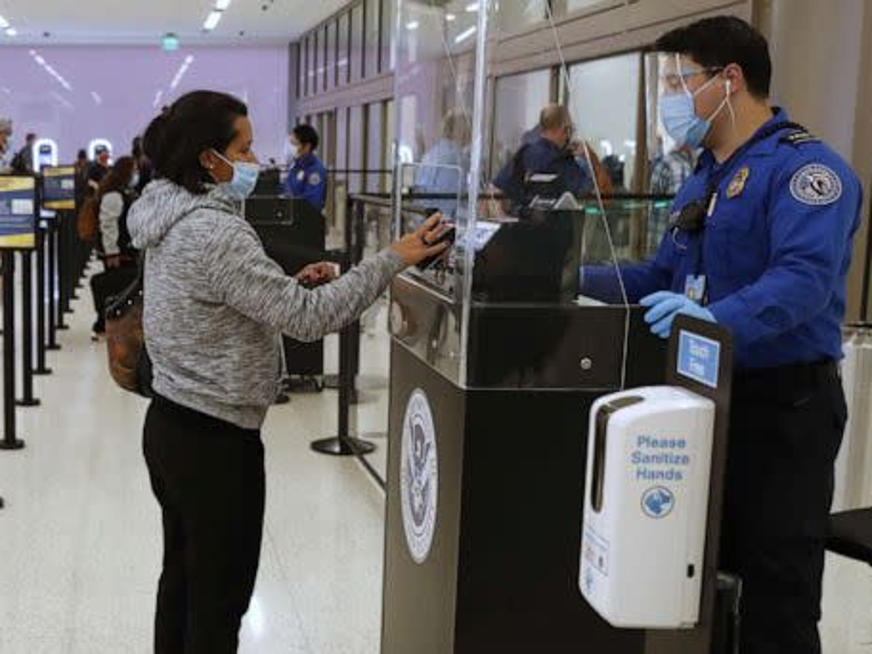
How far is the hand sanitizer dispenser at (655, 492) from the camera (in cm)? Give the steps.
Opposite edges: (654, 385), (637, 628)
True size ≈ 29.5 cm
Size in the image = √((654 − 637)² + (628 − 385)²) = 244 px
Focal length ≈ 1140 px
Distance = focal length × true size ÷ size in the image = 1140 × 29.5 ÷ 244 = 137.8 cm
